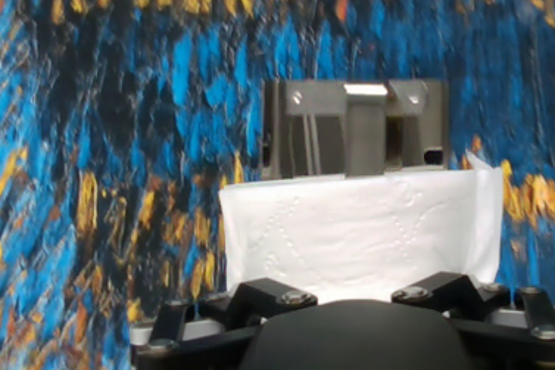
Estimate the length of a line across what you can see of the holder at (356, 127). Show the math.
True size ~ 10.1 cm
Edge pixels: (263, 130), (446, 128)
Apparent size = sqrt((446 - 263)**2 + (130 - 128)**2) = 183 px
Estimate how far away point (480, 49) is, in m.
0.373
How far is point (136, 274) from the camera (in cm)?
36.8
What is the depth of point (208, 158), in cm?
37.2
